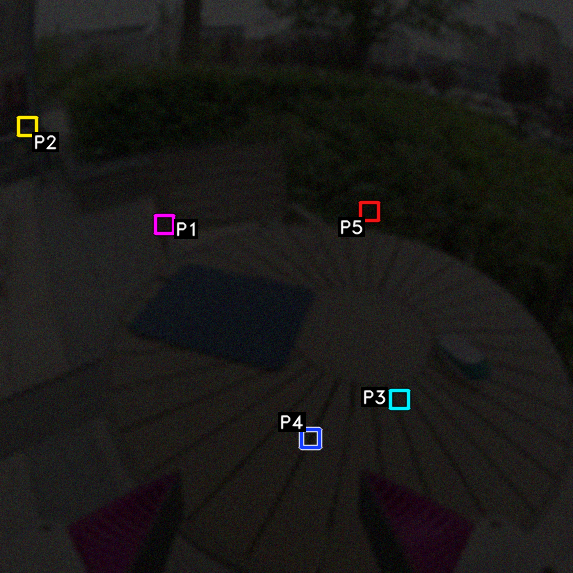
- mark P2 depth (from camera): 12 ft.
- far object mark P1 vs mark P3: Mark P1.
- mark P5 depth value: 8 ft.
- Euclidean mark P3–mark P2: 17 ft.
